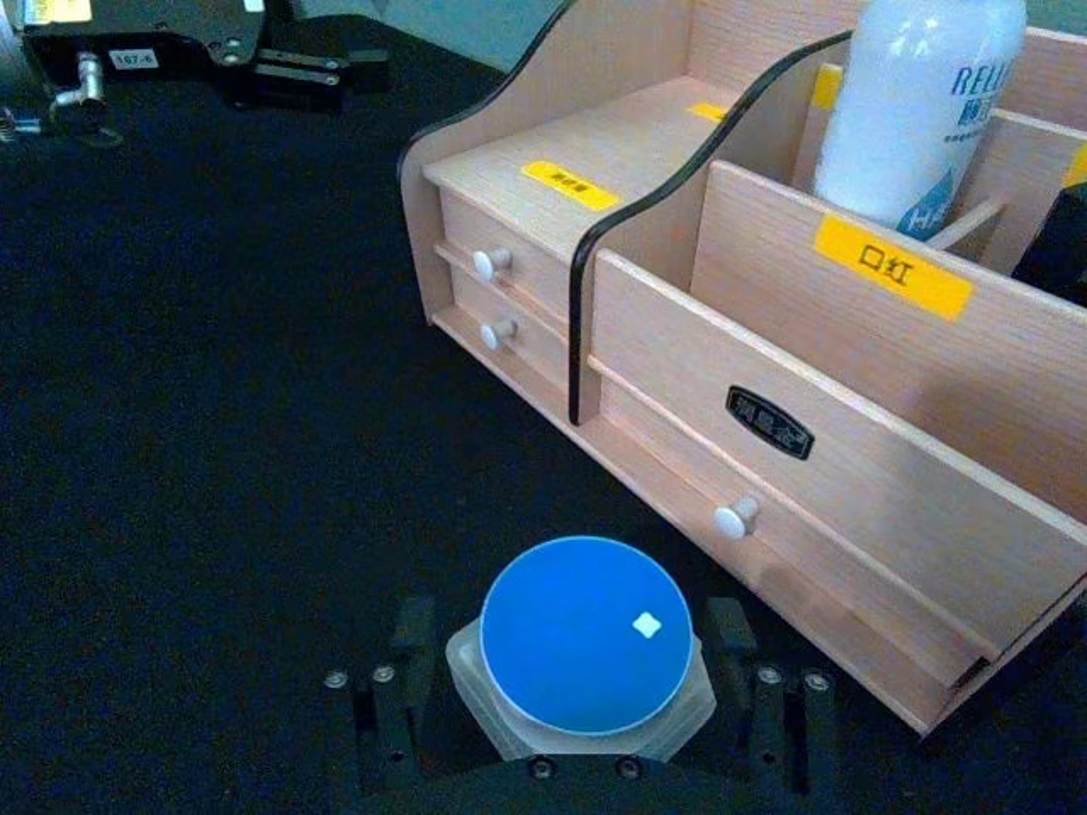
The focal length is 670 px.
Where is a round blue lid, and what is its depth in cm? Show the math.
Position in the image: (586, 635)
Opposite edges: (481, 636), (692, 636)
Apparent size = 692 - 481 = 211 px
Real size ≈ 5.2 cm
Distance = focal length × real size / apparent size = 670 × 5.2 / 211 = 16.5 cm
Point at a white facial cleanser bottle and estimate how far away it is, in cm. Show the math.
Position in the image: (929, 68)
Opposite edges: (847, 68), (983, 125)
Apparent size = √((983 - 847)² + (125 - 68)²) = 147 px
Real size ≈ 4.2 cm
Distance = focal length × real size / apparent size = 670 × 4.2 / 147 = 19.1 cm
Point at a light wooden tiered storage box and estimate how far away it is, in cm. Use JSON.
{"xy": [979, 533], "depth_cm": 16.0}
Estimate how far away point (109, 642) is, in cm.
23.0
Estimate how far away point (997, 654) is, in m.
0.169
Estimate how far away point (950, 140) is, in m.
0.193
